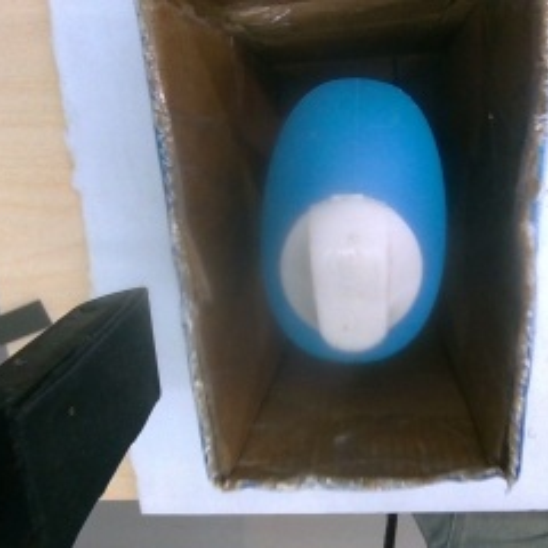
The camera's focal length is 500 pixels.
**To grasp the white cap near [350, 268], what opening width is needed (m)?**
0.033 m

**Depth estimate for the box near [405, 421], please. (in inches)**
7.7 in

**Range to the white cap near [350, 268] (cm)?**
10.7 cm

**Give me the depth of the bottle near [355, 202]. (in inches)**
4.5 in

